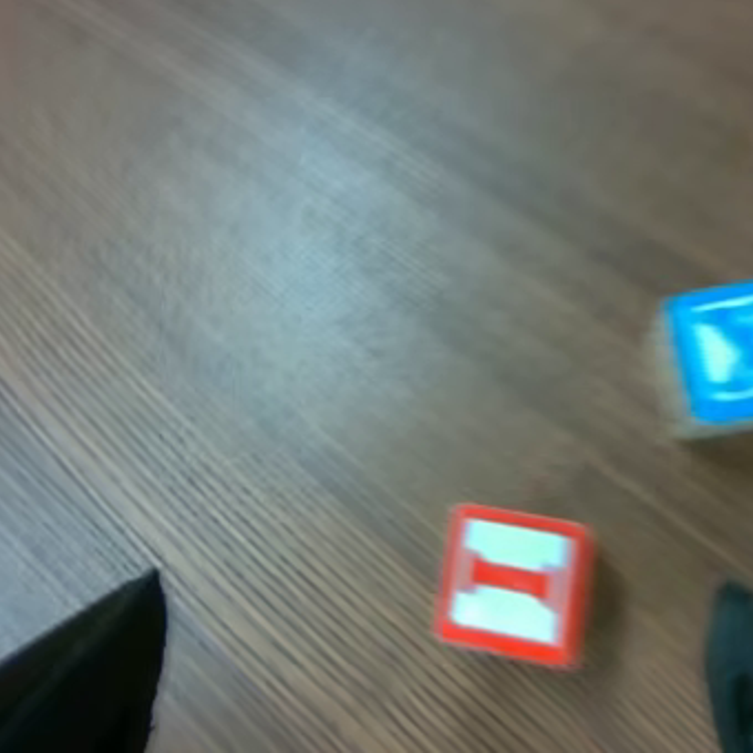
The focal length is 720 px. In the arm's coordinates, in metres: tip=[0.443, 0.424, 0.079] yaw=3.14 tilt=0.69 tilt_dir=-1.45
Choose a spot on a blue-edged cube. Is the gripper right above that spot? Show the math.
Blue-edged cube: pixel (749, 373)
Spot straight below the gripper: (467, 584)
Gap right in the image ≈ 0.062 m
Gap up in the image ≈ 0.045 m
Image right, in the arm's axes = (cos(yaw), sin(yaw)) = (cos(3.14), sin(3.14)) = (-1.000, 0.002)
Image up, in the arm's axes = (-sin(yaw), cos(yaw)) = (-0.002, -1.000)
Move = gap right × image right + gap up × image up = 0.062 × (-1.000, 0.002) + 0.045 × (-0.002, -1.000) = (-0.062, -0.045) m
New position = tip + move = (0.443, 0.424) + (-0.062, -0.045) = (0.381, 0.379) m
Length of the move = √((-0.062)² + (-0.045)²) = 0.077 m
Lined up (within 0.02 m)? 0.077 ≥ 0.02, so no
